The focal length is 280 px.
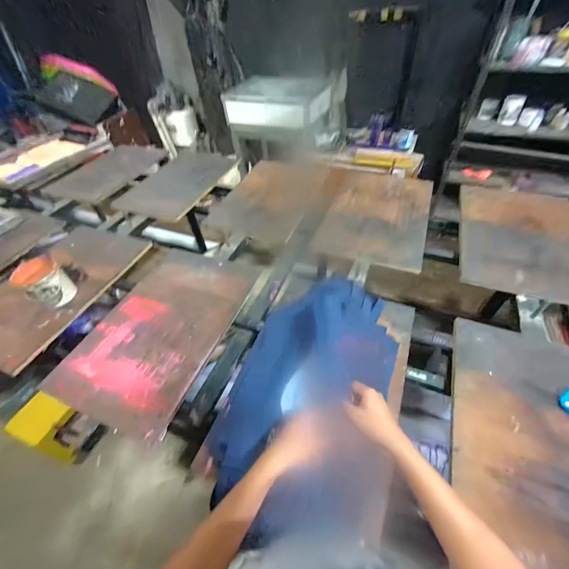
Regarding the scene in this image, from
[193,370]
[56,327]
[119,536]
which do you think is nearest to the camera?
[193,370]

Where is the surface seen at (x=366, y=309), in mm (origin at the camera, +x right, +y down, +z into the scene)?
(240, 72, 805)

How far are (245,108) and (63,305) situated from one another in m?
2.182

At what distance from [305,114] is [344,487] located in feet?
8.133

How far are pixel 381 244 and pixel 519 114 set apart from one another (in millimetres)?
1711

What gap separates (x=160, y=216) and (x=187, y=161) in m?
0.462

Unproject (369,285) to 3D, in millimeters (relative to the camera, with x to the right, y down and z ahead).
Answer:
(689, 5, 2224)

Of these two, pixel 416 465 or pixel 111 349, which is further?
pixel 111 349

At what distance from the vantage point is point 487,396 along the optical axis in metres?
0.640

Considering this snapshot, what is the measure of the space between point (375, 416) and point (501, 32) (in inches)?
90.45

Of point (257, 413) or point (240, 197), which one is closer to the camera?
point (257, 413)

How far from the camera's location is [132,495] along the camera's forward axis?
1.341 meters

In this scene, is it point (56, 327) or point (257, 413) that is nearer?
point (257, 413)

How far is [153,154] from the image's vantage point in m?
1.828

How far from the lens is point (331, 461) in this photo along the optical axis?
0.572 meters

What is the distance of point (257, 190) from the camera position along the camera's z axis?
146.0 cm

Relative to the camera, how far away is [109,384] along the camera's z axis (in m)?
0.750

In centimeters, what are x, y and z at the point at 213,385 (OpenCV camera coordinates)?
(-20.8, 29.8, 82.1)

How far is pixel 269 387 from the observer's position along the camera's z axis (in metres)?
0.670

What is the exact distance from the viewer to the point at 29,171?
5.793 ft

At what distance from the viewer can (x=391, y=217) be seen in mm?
1158

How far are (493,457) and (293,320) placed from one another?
545 millimetres

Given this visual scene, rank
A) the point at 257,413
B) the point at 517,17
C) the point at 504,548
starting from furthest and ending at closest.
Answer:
the point at 517,17 → the point at 257,413 → the point at 504,548
